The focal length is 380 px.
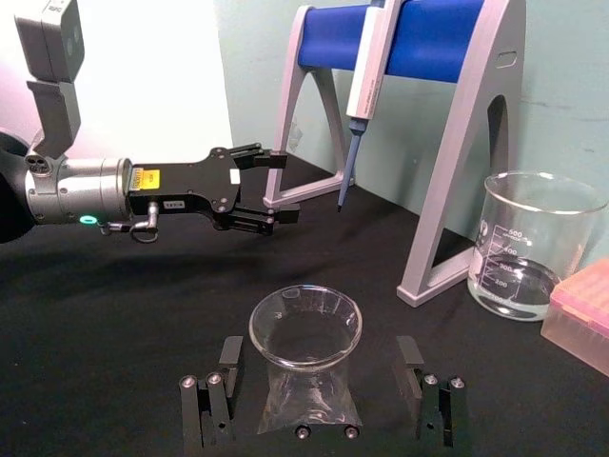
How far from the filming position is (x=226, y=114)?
106.6 centimetres

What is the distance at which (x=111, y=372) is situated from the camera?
0.31 m

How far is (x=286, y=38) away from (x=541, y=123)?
49.8cm

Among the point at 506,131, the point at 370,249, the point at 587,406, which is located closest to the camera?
the point at 587,406

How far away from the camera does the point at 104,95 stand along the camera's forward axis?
0.91 meters

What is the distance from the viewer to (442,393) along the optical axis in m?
0.14

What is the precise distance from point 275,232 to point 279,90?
40.4cm

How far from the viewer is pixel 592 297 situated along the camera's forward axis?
0.30 meters

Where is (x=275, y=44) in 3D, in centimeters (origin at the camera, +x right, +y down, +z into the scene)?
(-5.4, -36.9, 74.7)

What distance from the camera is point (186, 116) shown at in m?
1.02

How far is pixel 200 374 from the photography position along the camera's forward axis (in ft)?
1.00

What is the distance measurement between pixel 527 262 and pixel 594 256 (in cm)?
10.3

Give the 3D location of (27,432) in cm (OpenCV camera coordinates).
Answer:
(-19.9, 14.8, 26.9)

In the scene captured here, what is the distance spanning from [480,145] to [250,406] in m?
0.37

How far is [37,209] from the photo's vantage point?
303mm

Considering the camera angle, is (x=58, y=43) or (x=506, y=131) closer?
(x=58, y=43)

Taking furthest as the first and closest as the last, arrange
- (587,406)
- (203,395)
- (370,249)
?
(370,249)
(587,406)
(203,395)

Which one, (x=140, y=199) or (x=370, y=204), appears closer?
(x=140, y=199)

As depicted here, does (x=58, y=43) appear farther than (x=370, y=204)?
No

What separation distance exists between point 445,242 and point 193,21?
830mm

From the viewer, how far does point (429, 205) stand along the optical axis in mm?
343

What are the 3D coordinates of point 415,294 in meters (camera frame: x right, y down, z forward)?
(0.111, 0.065, 0.368)

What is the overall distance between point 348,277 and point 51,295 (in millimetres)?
327
